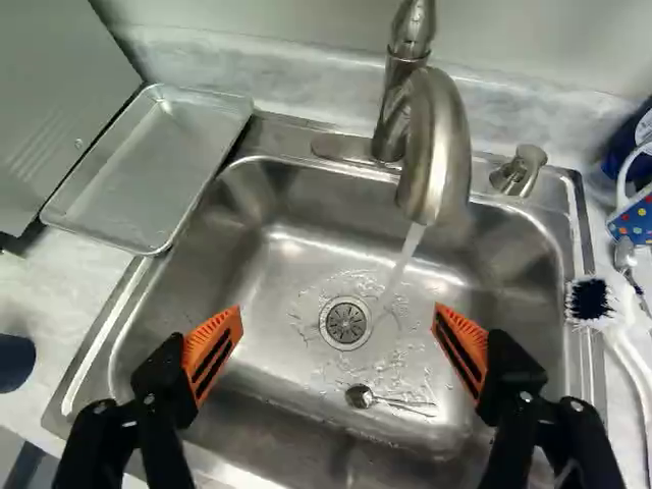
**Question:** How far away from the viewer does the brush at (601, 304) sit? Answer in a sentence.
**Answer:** From the lens, the brush at (601, 304) is about 27.7 cm away.

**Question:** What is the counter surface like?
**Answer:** It is a pale, whitish countertop with mottled grey markings.

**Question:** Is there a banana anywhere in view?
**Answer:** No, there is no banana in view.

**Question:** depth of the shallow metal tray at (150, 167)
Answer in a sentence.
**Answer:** The camera is separated from the shallow metal tray at (150, 167) by 41.7 cm.

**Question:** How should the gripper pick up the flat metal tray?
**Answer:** Grip it firmly by its raised rim and keep it level while lifting.

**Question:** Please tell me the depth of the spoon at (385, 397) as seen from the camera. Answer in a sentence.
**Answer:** The distance between the lens and the spoon at (385, 397) is 45.7 cm.

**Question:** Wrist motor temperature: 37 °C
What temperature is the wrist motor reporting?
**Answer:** The wrist motor is reporting 37 °C.

